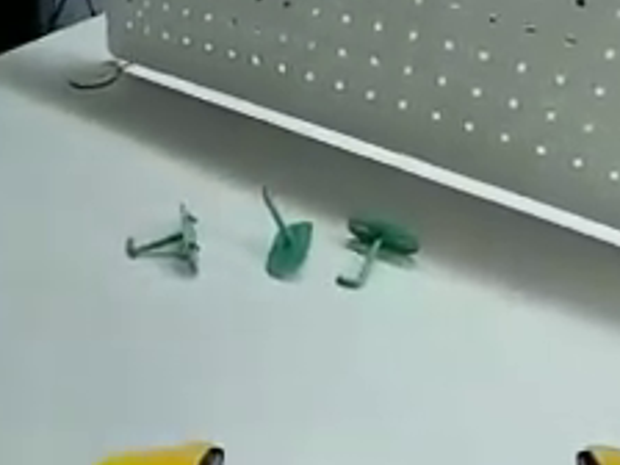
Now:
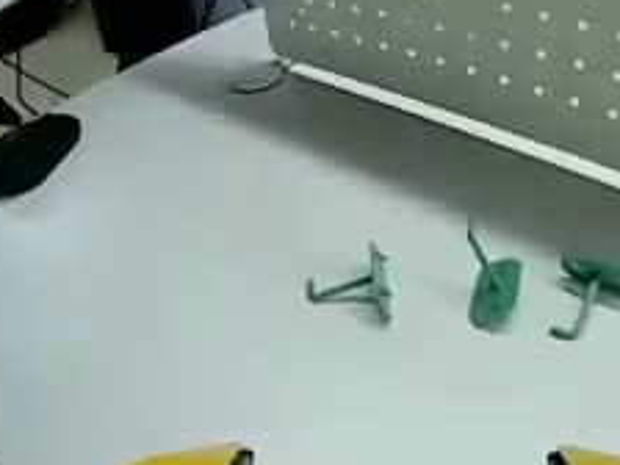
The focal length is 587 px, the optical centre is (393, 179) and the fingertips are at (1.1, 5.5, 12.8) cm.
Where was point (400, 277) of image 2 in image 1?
[207, 235]
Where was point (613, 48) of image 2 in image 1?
[439, 56]
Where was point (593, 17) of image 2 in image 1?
[424, 29]
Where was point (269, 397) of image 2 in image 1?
[96, 346]
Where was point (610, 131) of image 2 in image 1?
[432, 130]
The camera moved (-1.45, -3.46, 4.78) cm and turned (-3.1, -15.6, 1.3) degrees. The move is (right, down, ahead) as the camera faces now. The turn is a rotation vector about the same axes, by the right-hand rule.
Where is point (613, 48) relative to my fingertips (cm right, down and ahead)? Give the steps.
Same point in image 1: (439, 56)
Lens distortion: too large to triangulate
Depth ~ 32.1 cm
Right of the camera ~ 12.9 cm
Down from the camera ~ -7.7 cm
Offset = (right, down, depth) - fingertips = (12.9, -7.7, 32.1) - (1.1, 5.5, 12.8) = (11.8, -13.2, 19.3) cm
Would the fingertips close on that exact spot? no
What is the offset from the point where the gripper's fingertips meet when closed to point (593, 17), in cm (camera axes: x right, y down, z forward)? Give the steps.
Same point in image 1: (424, 29)
Lens distortion: too large to triangulate
Depth ~ 32.0 cm
Right of the camera ~ 11.7 cm
Down from the camera ~ -9.5 cm
Offset = (right, down, depth) - fingertips = (11.7, -9.5, 32.0) - (1.1, 5.5, 12.8) = (10.6, -15.0, 19.2) cm
Would the fingertips close on that exact spot? no
